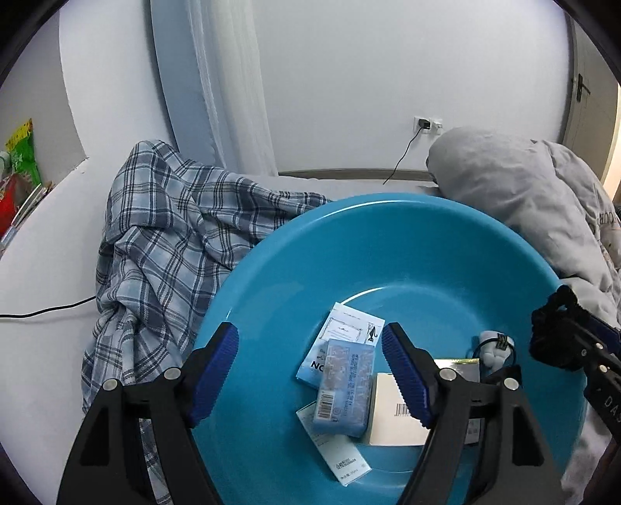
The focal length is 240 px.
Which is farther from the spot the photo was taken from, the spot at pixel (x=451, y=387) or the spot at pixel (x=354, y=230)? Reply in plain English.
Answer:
The more distant is the spot at pixel (x=354, y=230).
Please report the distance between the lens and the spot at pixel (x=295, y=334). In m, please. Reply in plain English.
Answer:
Close to 0.217 m.
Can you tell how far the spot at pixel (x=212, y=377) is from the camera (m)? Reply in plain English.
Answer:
Somewhere near 0.078 m.
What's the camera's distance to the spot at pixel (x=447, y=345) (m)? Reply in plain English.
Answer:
Close to 0.218 m.
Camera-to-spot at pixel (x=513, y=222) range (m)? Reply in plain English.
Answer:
That's 0.215 m.
